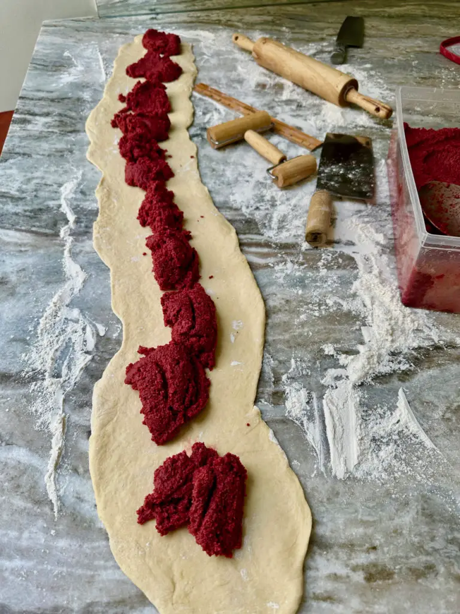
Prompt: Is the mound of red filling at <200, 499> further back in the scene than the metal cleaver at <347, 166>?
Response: No.

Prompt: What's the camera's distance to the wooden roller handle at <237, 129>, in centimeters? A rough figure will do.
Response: Around 136 centimeters.

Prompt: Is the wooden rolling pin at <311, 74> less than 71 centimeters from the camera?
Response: No.

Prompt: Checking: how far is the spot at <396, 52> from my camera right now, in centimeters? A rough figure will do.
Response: Around 160 centimeters.

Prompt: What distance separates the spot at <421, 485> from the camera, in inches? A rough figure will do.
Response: Around 38 inches.

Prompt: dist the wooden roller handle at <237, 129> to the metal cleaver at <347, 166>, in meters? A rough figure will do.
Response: Around 0.23 meters.

